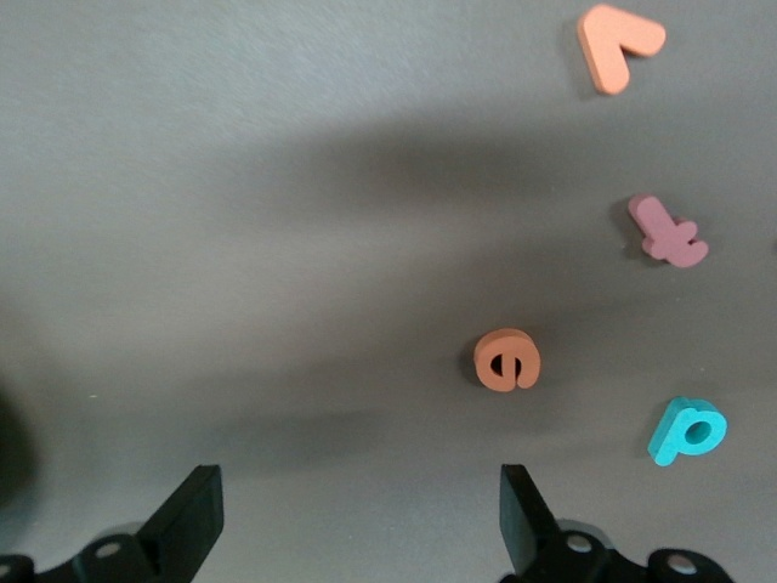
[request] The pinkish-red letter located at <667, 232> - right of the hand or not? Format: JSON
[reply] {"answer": true}
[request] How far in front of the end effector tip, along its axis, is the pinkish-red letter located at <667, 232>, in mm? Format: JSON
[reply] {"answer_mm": 8}
